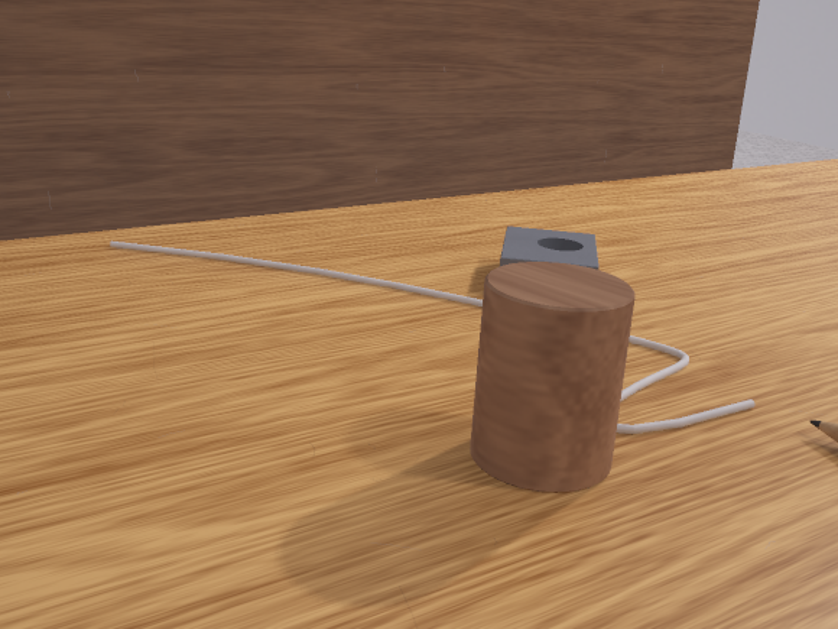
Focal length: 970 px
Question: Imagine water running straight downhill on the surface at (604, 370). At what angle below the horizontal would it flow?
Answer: 90 deg

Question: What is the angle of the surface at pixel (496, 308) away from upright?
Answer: 0 deg

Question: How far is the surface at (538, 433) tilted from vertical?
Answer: 0 deg

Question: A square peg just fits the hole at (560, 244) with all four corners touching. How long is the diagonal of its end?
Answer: 2.4 cm

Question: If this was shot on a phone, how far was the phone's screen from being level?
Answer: 70 deg

